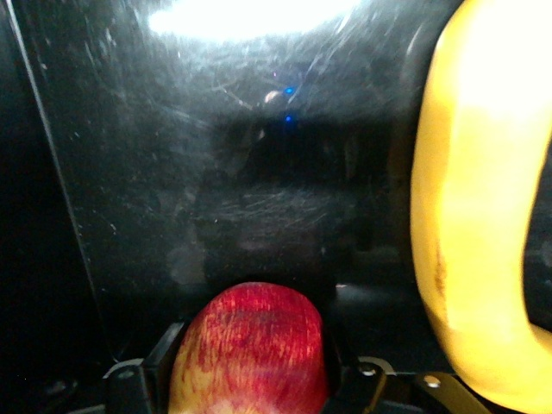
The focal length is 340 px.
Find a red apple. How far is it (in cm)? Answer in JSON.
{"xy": [250, 358], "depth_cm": 12.2}
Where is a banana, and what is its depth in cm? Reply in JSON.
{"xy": [486, 125], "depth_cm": 10.3}
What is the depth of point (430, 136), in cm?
11.5
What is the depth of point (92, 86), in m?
0.14
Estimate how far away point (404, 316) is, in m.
0.17
